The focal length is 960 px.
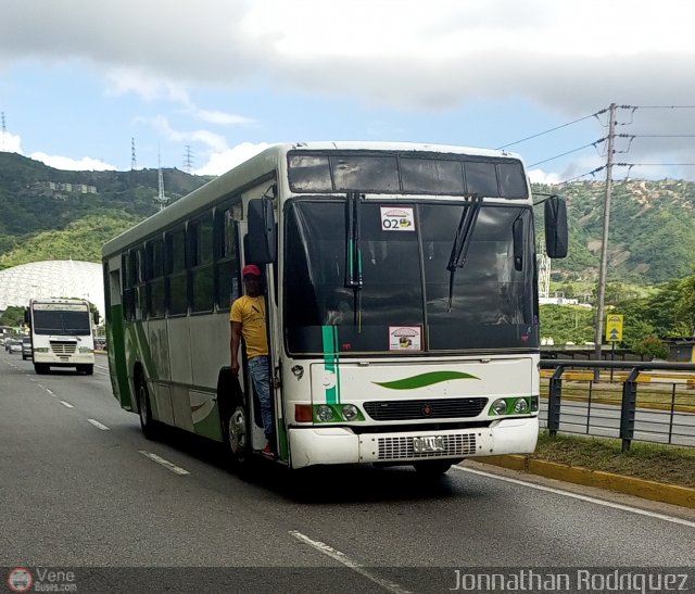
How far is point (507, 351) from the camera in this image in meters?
8.70

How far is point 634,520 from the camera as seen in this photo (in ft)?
25.6

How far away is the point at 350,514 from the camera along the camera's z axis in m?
8.07

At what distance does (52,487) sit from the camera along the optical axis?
31.8 ft

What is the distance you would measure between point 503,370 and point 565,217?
1547mm

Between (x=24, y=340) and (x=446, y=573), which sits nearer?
(x=446, y=573)

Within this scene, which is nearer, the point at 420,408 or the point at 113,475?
the point at 420,408

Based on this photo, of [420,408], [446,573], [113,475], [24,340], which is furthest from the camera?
[24,340]

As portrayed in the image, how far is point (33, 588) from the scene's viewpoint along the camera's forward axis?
225 inches

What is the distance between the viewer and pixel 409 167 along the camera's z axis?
8789 mm

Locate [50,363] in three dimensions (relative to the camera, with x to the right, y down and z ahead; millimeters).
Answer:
(-12277, 2738, 39750)

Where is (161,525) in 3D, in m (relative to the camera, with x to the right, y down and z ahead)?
(-1.47, 1.81, 7.61)

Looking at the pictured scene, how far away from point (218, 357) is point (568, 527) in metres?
4.34

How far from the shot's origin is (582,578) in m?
5.90

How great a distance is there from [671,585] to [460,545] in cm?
155

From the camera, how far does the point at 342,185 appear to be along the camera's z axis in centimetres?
852

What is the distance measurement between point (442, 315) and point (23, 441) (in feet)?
27.2

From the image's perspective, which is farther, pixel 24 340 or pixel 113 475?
pixel 24 340

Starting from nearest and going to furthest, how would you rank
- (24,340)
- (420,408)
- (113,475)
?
(420,408)
(113,475)
(24,340)

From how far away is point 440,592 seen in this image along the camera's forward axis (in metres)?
5.55

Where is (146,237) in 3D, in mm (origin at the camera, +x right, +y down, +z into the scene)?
(-2892, -857, 13805)

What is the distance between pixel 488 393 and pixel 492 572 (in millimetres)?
2776

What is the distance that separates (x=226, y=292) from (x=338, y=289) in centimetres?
205
